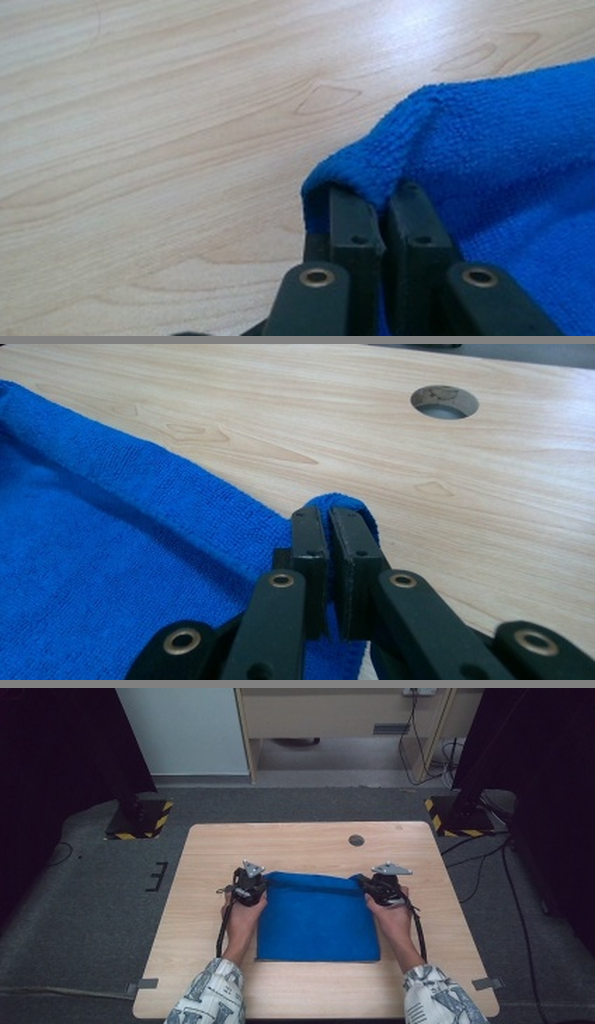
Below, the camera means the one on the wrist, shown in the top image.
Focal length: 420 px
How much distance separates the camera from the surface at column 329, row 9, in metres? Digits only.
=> 0.230
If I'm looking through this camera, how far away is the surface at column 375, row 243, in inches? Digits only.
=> 3.1
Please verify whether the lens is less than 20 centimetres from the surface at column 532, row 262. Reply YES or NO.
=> YES
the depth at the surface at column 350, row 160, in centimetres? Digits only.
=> 9.9
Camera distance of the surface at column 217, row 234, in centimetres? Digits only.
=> 15.3
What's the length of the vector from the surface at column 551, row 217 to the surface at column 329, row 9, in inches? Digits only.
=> 6.2
